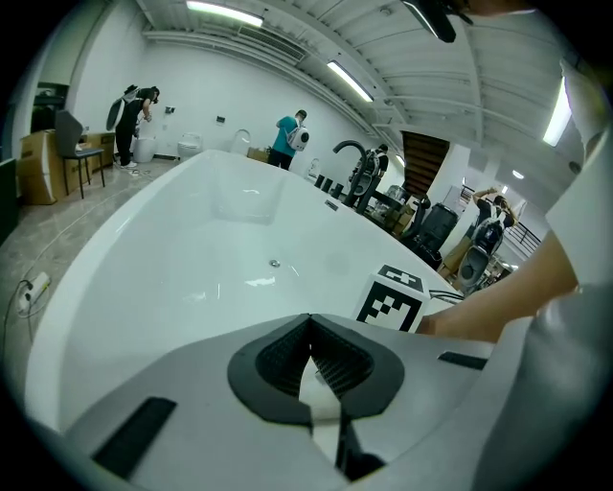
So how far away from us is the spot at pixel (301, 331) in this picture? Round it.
0.1 meters.
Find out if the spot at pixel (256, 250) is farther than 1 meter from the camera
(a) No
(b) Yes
(a)
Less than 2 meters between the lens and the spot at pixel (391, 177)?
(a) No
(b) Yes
(a)
